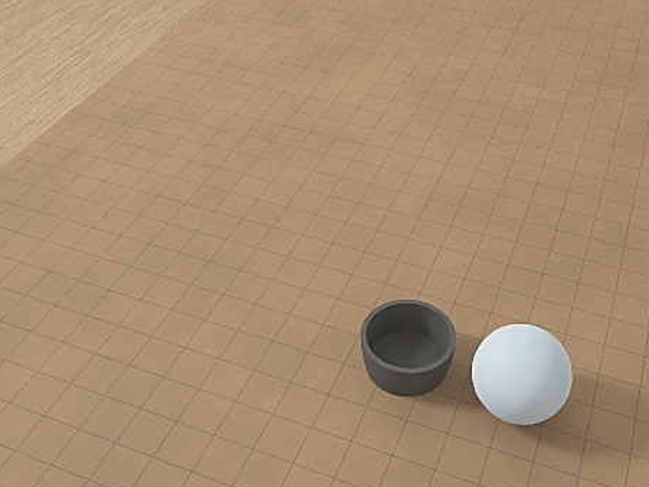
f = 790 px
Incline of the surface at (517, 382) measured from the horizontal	50 deg
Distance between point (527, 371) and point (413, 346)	7 cm
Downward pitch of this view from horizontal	43 deg
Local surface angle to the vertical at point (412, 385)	7 deg
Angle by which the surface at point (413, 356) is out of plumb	90 deg
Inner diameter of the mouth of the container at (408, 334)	4 cm
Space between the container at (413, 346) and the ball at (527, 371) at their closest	1 cm
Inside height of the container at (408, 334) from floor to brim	2 cm
